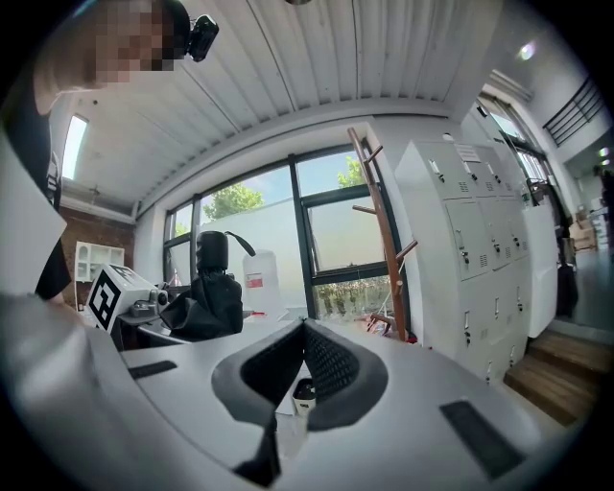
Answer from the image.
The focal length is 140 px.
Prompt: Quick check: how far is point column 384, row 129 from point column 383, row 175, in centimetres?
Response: about 51.6 centimetres

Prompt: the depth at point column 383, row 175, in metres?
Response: about 1.301 metres

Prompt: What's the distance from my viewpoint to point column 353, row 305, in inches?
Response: about 54.3 inches

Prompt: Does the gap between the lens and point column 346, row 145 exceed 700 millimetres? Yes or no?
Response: yes

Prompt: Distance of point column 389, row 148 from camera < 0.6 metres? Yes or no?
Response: no

